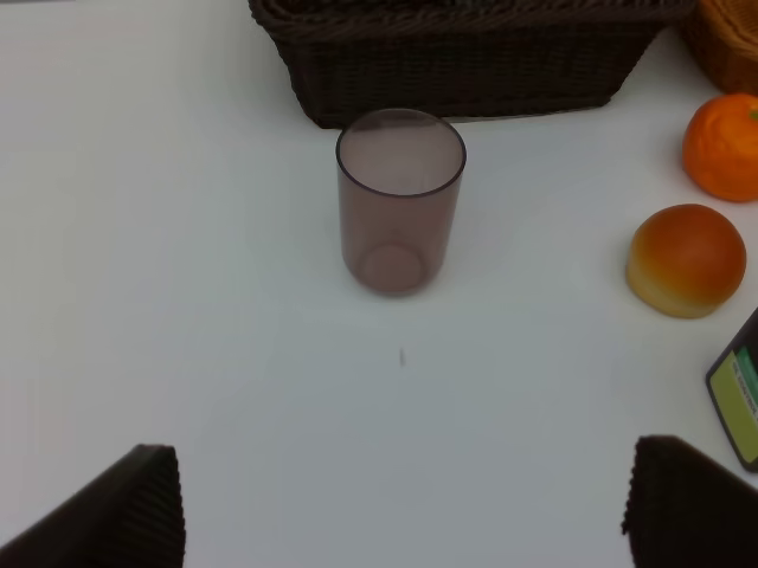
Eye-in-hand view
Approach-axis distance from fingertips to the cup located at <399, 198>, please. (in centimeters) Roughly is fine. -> 24
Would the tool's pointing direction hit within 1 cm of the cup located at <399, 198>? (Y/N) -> N.
